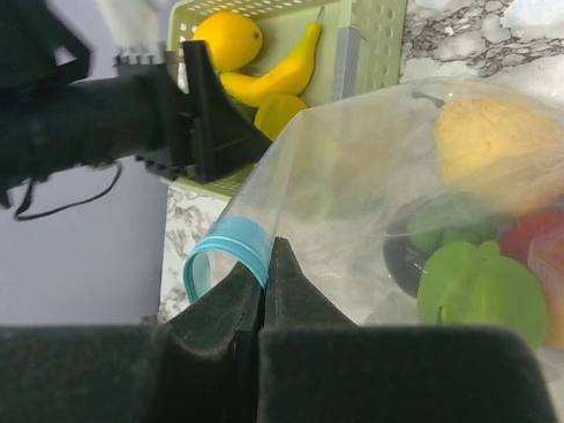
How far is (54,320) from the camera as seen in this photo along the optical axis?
2.291 ft

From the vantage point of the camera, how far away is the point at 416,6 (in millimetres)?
361

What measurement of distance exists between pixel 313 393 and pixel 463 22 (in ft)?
1.190

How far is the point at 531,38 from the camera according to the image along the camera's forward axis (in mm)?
294

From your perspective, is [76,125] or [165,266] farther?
[165,266]

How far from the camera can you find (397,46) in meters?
0.366

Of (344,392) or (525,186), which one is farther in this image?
(525,186)

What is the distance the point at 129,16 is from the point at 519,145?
24.7cm

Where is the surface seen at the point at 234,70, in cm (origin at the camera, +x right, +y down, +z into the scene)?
(-5.6, -16.8, 53.2)

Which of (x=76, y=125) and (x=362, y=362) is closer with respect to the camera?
(x=362, y=362)

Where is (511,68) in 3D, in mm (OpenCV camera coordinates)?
(159, -99, 305)

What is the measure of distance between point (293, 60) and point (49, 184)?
424mm

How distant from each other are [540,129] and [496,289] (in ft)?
0.385

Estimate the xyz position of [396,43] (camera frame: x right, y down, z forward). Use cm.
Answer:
(9.5, -13.9, 36.5)

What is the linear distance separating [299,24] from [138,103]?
245 millimetres

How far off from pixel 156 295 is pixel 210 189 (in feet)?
1.297

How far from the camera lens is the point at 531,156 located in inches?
10.24

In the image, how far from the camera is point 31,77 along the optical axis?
0.807ft

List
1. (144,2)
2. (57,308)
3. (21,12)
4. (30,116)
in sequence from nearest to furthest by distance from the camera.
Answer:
(21,12)
(30,116)
(144,2)
(57,308)

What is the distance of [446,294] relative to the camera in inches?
8.73

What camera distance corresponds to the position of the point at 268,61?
50.7cm

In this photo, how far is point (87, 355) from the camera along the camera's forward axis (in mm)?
33

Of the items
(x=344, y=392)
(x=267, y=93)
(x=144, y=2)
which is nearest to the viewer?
(x=344, y=392)
